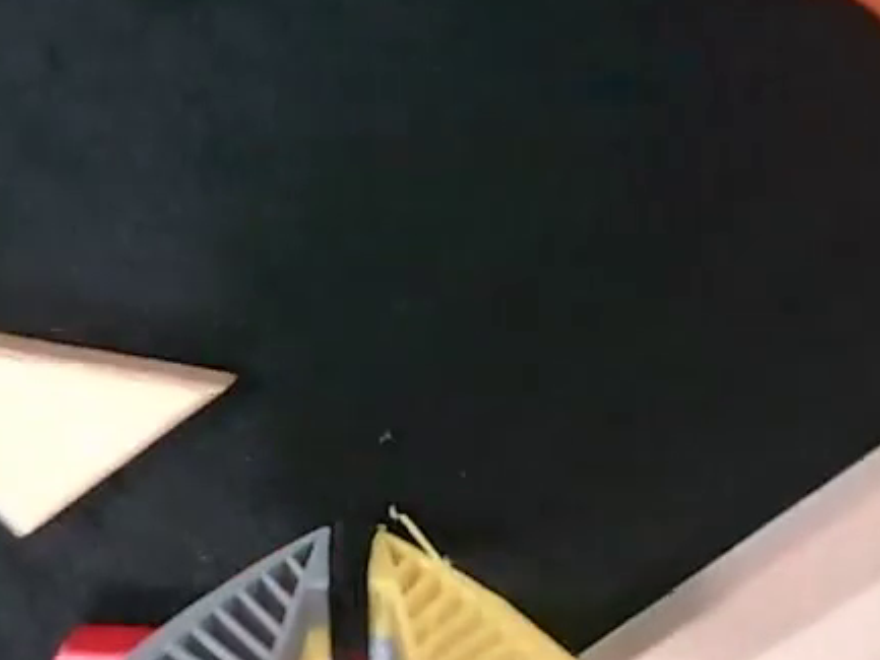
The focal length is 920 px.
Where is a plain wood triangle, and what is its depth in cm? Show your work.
Position in the image: (35, 419)
Endpoints: (5, 522), (36, 340)
Size in the image = sqrt((36 - 5)^2 + (522 - 340)^2) = 185 px
True size ≈ 2.3 cm
Depth = focal length * true size / size in the image = 920 * 2.3 / 185 = 11.4 cm
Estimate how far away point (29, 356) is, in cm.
11.0
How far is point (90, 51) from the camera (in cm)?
10.6
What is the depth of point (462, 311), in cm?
11.1
